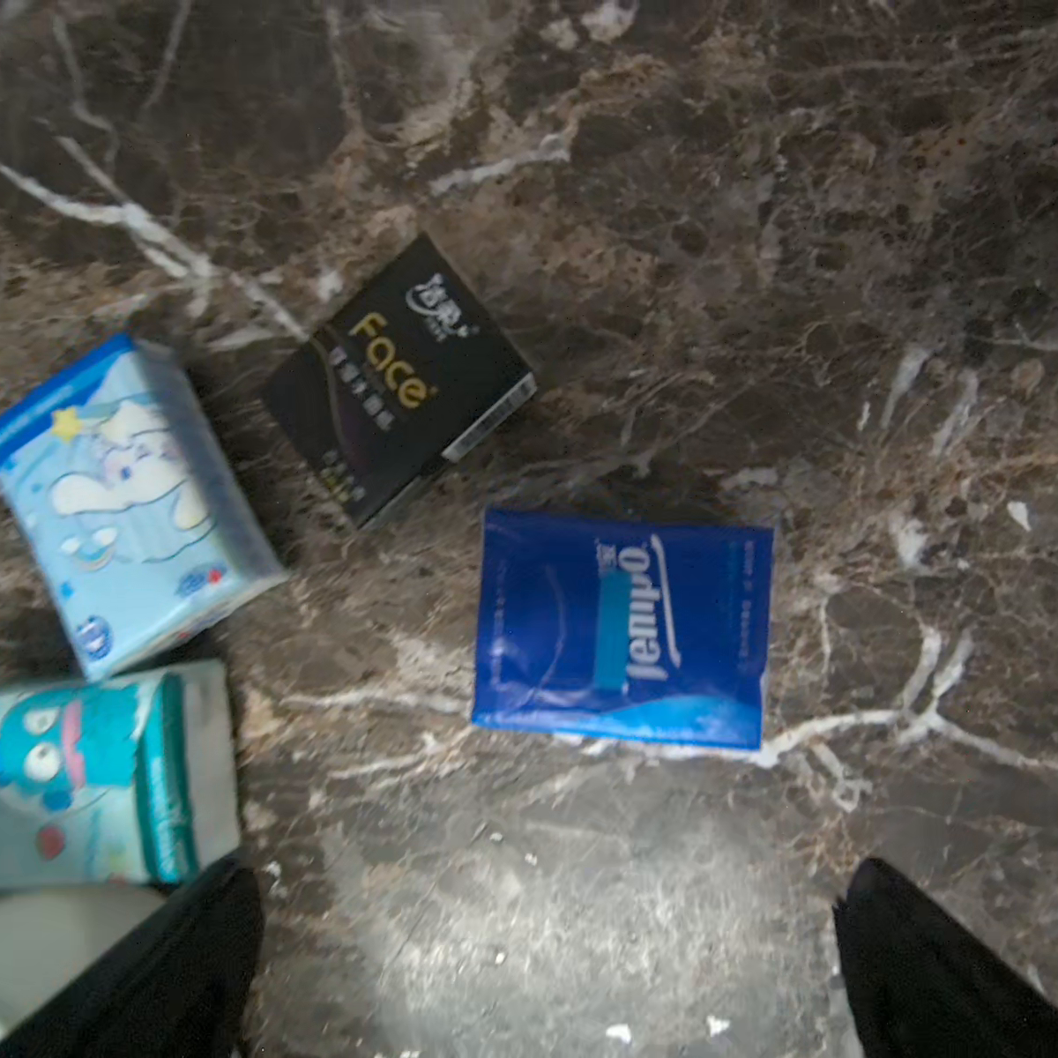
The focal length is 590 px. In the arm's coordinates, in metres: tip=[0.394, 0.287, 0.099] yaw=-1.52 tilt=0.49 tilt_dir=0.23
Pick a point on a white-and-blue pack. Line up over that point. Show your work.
White-and-blue pack: pixel (622, 614)
Going straight down, the gripper lands at: (570, 727)
Offset right in the picture ≈ 0.015 m
Offset up in the picture ≈ 0.034 m
Picture right, in the arm's axes = (cos(yaw), sin(yaw)) = (cos(-1.52), sin(-1.52)) = (0.051, -0.999)
Picture up, in the arm's axes = (-sin(yaw), cos(yaw)) = (0.999, 0.051)
Move = offset right * picture right + offset up * picture up = 0.015 * (0.051, -0.999) + 0.034 * (0.999, 0.051) = (0.035, -0.013) m
Goal = tip + move = (0.394, 0.287) + (0.035, -0.013) = (0.429, 0.274) m
Distance to move = sqrt(0.035^2 + (-0.013)^2) = 0.037 m
Already lined up (within 0.02 m)? 0.037 >= 0.02, so no
